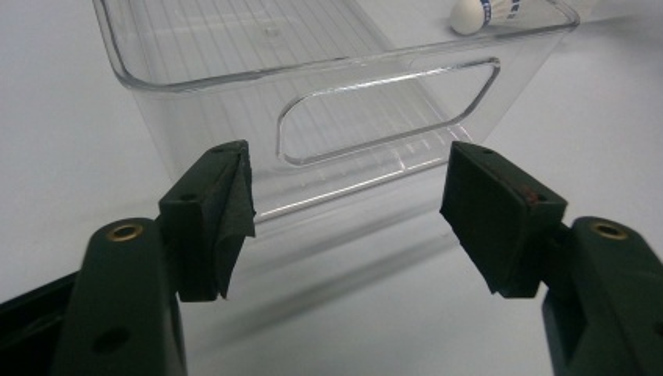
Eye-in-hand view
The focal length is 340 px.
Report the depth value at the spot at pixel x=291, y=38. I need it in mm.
About 219 mm
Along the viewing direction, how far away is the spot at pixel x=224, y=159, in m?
About 0.090 m
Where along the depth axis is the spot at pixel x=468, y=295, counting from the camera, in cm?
About 14.1 cm
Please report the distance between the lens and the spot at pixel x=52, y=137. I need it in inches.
About 6.0 in
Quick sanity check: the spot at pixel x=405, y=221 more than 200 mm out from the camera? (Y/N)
N
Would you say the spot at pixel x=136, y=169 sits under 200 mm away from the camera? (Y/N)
Y
